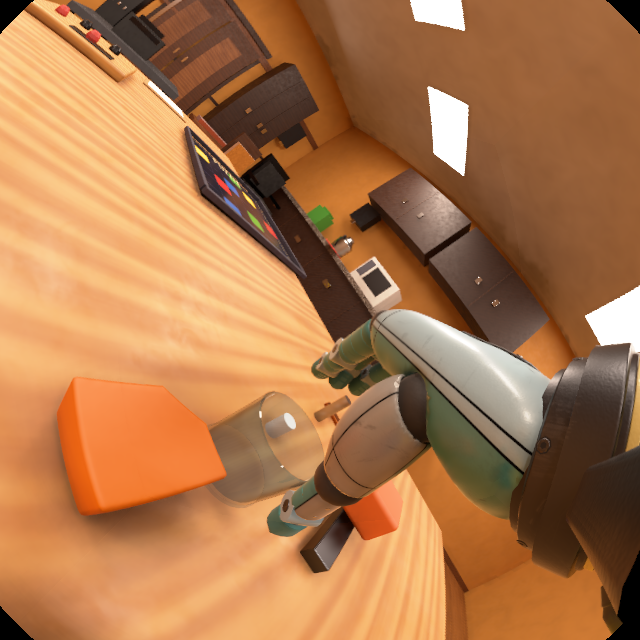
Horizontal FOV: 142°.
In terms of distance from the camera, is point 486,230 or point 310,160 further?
point 310,160

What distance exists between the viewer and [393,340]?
11.0 cm

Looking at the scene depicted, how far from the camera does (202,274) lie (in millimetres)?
341

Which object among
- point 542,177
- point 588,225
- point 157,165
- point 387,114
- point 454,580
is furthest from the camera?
point 387,114

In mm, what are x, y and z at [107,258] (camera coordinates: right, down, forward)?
(-200, -58, 181)

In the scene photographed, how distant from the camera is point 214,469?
0.12m

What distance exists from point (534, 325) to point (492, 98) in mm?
2635

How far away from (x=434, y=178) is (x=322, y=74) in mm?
3139

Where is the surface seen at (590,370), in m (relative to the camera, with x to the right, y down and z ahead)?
(0.060, 0.011, 0.034)

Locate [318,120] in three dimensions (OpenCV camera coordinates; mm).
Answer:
(-33, -4402, 4530)

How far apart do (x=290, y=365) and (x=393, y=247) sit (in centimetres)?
392.0

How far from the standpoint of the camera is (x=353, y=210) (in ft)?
14.36

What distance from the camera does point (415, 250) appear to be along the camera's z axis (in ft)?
11.31

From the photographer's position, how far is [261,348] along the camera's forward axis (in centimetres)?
37.7

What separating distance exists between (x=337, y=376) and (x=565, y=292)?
372.0 centimetres

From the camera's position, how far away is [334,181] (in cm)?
470.8

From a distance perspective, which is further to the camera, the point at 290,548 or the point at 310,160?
the point at 310,160

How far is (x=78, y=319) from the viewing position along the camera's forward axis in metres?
0.13

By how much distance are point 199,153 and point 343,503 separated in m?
1.00

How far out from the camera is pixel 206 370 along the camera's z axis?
23.8cm

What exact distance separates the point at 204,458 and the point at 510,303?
11.486ft

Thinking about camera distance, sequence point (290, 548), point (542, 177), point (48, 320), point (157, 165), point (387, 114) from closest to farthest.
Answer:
point (48, 320)
point (290, 548)
point (157, 165)
point (542, 177)
point (387, 114)

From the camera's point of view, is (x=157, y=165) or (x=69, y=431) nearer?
(x=69, y=431)
